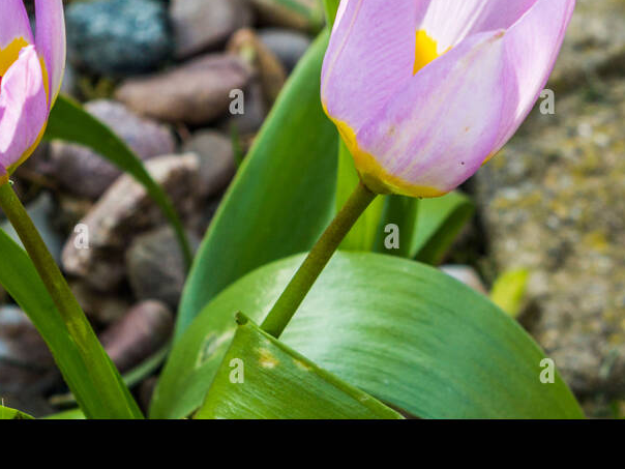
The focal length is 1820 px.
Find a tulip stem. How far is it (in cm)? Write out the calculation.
Location: (55, 284)
Endpoints: (3, 184), (122, 408)
Size in pixels = sqrt((122 - 3)**2 + (408 - 184)**2) = 254 px
Actual size ~ 5.3 cm
Distance = focal length * actual size / size in pixels = 1820 * 5.3 / 254 = 38.0 cm
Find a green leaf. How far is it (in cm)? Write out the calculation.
Location: (381, 344)
Endpoints: (191, 323), (551, 363)
Size in pixels = sqrt((551 - 191)**2 + (363 - 323)**2) = 362 px
Actual size ~ 8.2 cm
Distance = focal length * actual size / size in pixels = 1820 * 8.2 / 362 = 41.2 cm
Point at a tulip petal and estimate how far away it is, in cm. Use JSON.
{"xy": [369, 39], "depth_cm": 34.1}
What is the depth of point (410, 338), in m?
0.408
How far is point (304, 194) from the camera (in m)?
0.493
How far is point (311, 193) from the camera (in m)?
0.494
